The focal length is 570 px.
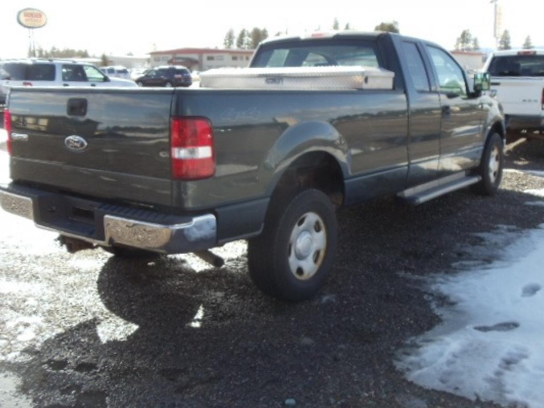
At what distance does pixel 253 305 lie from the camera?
4126mm

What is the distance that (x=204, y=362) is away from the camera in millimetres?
3343

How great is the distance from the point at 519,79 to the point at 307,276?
737 centimetres

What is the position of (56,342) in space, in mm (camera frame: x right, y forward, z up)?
(-1327, 3561, -856)

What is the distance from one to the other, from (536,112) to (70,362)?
8.75 metres

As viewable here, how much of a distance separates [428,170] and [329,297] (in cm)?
200

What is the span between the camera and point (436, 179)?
230 inches

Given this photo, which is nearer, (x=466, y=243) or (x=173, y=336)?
(x=173, y=336)

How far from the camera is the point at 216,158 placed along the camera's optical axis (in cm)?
322

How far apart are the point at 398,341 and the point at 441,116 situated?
2846 mm

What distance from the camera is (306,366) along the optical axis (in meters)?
3.30

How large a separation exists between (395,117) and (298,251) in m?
1.58

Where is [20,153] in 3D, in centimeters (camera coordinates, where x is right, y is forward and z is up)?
(-177, 402, 35)

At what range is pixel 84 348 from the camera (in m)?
3.49

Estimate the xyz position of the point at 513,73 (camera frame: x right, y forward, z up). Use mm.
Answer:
(4712, 11139, 2547)

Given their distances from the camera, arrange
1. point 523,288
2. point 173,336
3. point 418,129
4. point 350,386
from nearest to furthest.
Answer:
point 350,386 → point 173,336 → point 523,288 → point 418,129

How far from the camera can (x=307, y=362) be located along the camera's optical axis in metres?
3.34

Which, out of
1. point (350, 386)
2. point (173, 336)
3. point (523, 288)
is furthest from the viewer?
point (523, 288)

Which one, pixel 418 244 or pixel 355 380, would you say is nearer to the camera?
pixel 355 380

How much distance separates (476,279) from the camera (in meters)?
4.54

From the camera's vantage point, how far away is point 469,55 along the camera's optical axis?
222 feet

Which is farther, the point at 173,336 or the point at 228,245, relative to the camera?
the point at 228,245

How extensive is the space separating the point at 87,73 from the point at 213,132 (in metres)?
15.8
